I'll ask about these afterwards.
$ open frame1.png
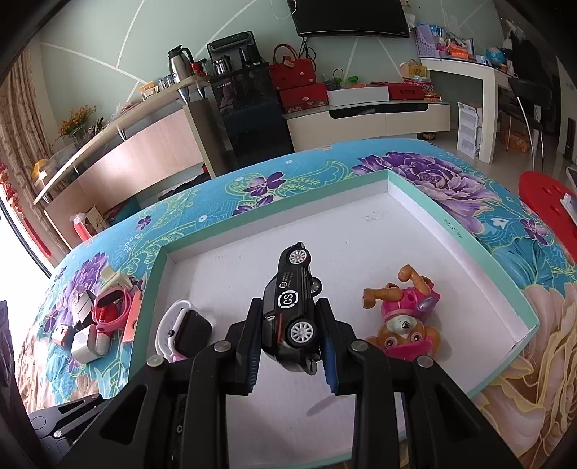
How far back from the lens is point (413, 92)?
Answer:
111.4 cm
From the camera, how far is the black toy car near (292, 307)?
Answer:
9.8 cm
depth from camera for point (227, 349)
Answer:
7.7 cm
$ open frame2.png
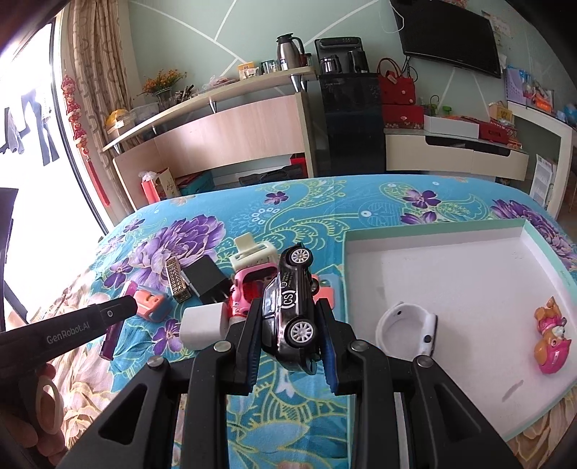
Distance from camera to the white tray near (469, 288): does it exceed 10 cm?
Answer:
Yes
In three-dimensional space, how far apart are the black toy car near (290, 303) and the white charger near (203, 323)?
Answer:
11.7 cm
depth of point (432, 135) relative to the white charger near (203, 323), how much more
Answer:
81.5 cm
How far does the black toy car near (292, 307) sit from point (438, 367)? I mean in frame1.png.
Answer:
6.9 cm
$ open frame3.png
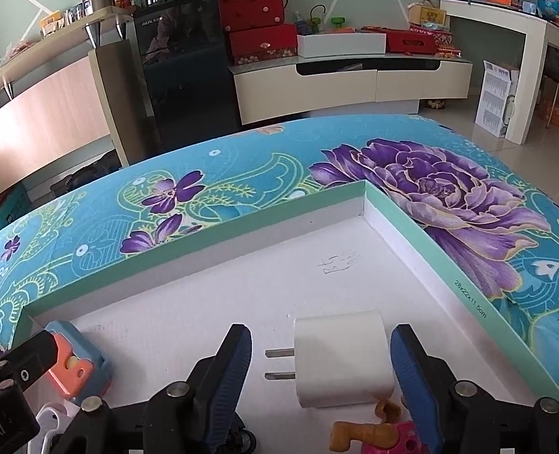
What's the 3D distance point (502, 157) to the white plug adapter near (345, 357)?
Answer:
148.0 cm
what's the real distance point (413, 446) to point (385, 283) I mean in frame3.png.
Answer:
10.6 cm
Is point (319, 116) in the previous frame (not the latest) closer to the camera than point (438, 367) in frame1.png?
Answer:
No
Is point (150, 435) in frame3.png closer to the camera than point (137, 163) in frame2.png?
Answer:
Yes
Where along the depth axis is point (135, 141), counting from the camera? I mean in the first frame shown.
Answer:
108.5 cm
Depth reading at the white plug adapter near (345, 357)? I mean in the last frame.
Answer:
11.0 cm
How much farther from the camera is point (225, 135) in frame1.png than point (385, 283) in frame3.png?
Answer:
118.2 cm
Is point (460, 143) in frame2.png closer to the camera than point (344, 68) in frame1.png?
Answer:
Yes
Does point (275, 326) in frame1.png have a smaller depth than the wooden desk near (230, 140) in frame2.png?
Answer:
Yes
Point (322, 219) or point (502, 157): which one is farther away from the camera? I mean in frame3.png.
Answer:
Point (502, 157)
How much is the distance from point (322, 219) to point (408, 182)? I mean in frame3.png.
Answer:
9.4 cm
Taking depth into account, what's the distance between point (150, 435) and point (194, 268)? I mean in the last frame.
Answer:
15.4 cm
